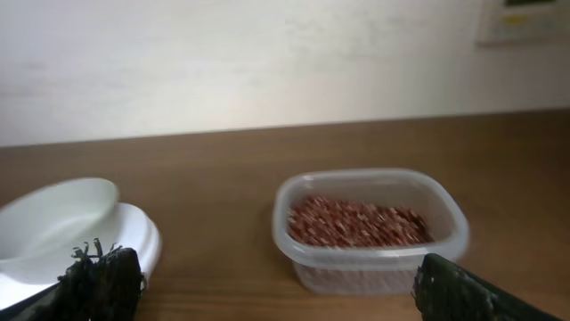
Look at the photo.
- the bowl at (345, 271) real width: 0.155 m.
